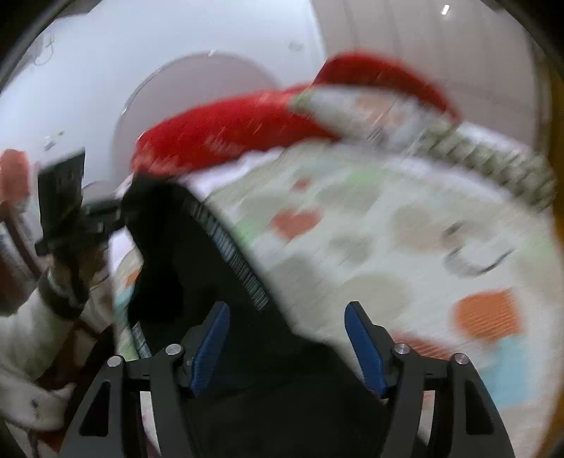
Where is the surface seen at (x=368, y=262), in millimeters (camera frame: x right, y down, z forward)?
(118, 17, 284)

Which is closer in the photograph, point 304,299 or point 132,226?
point 132,226

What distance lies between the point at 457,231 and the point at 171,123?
3.175 feet

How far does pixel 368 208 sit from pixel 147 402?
0.465m

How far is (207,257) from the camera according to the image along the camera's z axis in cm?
21.3

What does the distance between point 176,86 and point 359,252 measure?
5.282 feet

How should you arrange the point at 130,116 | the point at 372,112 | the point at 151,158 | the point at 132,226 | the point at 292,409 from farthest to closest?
the point at 130,116 > the point at 151,158 > the point at 372,112 > the point at 132,226 > the point at 292,409

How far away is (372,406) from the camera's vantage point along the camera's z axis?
14.4 cm

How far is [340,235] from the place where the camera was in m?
0.335

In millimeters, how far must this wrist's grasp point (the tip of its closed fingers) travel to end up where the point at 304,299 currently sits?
142

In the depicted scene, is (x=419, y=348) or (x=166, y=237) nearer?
(x=419, y=348)

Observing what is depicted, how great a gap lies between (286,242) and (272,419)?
0.260 meters

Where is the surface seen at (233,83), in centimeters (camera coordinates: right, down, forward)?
(-38.2, -127.1, 127.1)

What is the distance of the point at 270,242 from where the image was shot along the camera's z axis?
36.4 cm

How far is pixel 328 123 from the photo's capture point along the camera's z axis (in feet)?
1.999

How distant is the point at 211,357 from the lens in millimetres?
80

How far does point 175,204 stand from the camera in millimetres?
207

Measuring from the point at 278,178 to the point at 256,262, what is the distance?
0.281 metres

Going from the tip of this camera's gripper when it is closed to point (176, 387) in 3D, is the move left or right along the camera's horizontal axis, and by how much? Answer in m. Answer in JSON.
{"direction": "left", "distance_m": 0.035}

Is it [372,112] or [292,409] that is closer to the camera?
[292,409]

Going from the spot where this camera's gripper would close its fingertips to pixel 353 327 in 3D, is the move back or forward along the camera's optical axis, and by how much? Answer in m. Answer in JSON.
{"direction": "back", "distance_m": 0.028}

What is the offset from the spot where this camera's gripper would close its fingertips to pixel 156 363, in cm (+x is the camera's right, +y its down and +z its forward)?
(-4.7, 0.5, -6.7)

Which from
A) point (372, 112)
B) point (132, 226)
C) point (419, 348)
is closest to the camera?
point (419, 348)

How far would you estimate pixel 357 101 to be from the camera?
0.532 metres

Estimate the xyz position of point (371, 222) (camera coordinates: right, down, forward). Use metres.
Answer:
(0.148, -0.047, 0.341)

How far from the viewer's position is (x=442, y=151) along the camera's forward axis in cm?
39.9

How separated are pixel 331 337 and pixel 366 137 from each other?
21.88 inches
